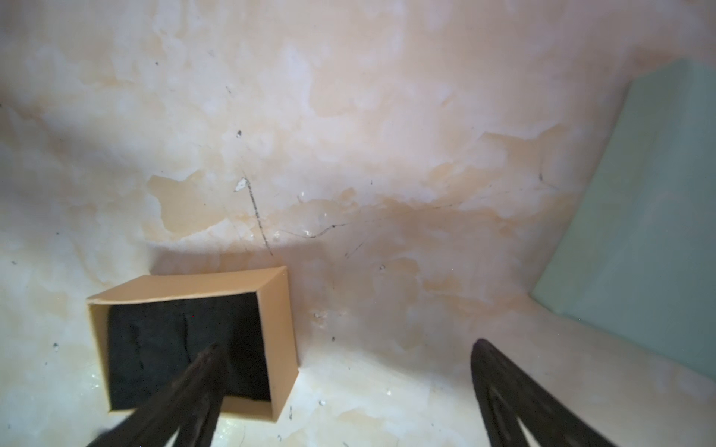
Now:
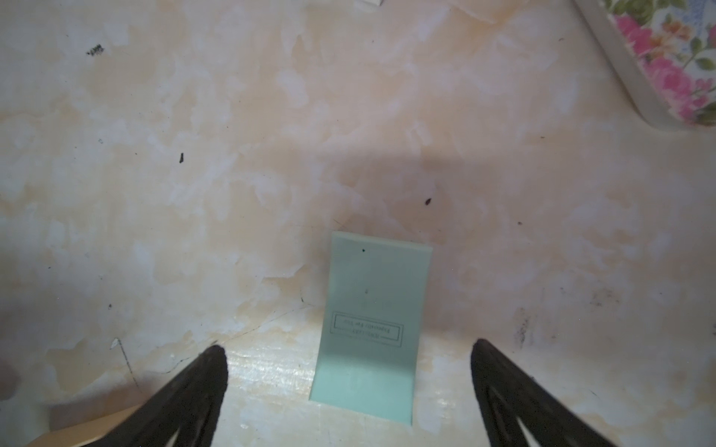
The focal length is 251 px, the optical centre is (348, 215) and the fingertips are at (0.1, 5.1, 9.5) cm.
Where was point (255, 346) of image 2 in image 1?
[448, 229]
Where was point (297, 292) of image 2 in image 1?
[534, 165]
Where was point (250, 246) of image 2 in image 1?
[472, 81]
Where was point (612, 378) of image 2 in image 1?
out of view
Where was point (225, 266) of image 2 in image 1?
[424, 103]
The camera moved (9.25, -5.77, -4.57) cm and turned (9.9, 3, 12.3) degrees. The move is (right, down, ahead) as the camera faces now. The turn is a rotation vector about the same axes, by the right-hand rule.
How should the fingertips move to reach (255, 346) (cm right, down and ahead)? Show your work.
In image 1: (448, 229)
Lens distortion: small
Without the rotation = (448, 229) rotated by (-9.9, -3, -12.3) degrees = (440, 252)
Disparity in x = 440 - 255 = 185 px
Pixels from centre = 440 - 348 = 92 px
Depth = (focal length · move right - pixels from centre · move ahead) / disparity = (251 · 9.25 - 92 · (-4.57)) / 185 = (2321.75 - (-420.44)) / 185 = 2742.19 / 185 = 14.8 cm
Right of the camera ≈ -5.5 cm
Down from the camera ≈ 7.3 cm
From the fingertips = (right, down, depth) - fingertips = (-5.5, 7.3, 14.8) - (0.1, 5.1, 9.5) = (-5.6, 2.2, 5.3) cm
Between the fingers? no
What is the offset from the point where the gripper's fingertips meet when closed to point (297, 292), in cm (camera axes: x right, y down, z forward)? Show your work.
In image 1: (534, 165)
Lens distortion: small
Without the rotation = (534, 165) rotated by (-9.9, -3, -12.3) degrees = (500, 175)
Disparity in x = 500 - 297 = 203 px
Pixels from centre = 500 - 348 = 152 px
Depth = (focal length · move right - pixels from centre · move ahead) / disparity = (251 · 9.25 - 152 · (-4.57)) / 203 = (2321.75 - (-694.64)) / 203 = 3016.39 / 203 = 14.9 cm
Right of the camera ≈ -3.1 cm
Down from the camera ≈ 4.3 cm
From the fingertips = (right, down, depth) - fingertips = (-3.1, 4.3, 14.9) - (0.1, 5.1, 9.5) = (-3.2, -0.8, 5.4) cm
Between the fingers? no
